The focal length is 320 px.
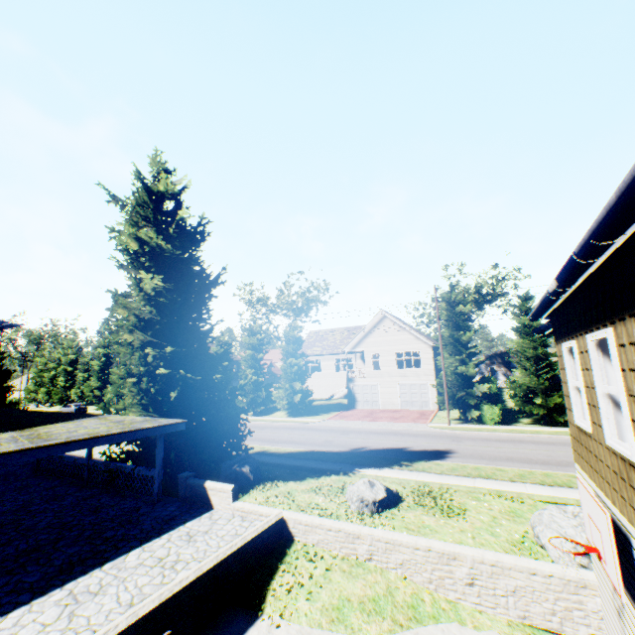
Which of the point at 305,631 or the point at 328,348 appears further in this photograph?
the point at 328,348

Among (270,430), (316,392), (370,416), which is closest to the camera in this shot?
(270,430)

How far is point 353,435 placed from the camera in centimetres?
2403

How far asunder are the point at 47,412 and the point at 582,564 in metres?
17.2

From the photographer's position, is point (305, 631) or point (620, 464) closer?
point (620, 464)

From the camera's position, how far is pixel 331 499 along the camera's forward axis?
11.9 metres

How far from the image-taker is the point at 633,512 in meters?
4.08

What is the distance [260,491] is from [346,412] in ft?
77.2

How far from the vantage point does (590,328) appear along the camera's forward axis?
4805 mm

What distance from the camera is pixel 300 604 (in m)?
7.65

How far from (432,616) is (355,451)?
462 inches

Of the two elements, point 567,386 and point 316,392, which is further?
point 316,392

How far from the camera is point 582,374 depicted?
218 inches

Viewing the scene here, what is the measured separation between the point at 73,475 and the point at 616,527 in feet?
70.6

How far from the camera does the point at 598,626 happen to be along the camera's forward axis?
641 centimetres

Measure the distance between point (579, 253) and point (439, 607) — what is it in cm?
858

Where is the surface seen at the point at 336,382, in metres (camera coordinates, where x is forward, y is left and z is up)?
(44.44, -2.71, -9.10)

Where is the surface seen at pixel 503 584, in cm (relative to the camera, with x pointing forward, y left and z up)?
(722, -423, -608)

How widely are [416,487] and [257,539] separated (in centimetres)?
692

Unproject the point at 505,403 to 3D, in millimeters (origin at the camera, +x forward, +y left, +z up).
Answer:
(33938, -20097, -9174)

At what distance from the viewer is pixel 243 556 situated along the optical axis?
332 inches

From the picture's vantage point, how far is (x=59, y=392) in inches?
2338

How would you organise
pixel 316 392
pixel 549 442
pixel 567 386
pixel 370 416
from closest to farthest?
1. pixel 567 386
2. pixel 549 442
3. pixel 370 416
4. pixel 316 392
